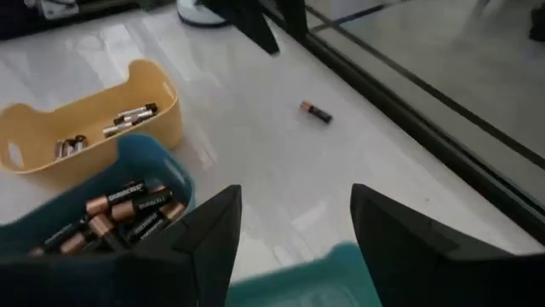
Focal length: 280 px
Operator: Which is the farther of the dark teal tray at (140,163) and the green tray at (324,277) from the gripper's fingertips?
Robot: the dark teal tray
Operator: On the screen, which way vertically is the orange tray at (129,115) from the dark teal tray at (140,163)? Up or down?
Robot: up
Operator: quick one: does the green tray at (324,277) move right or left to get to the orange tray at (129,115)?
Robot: left
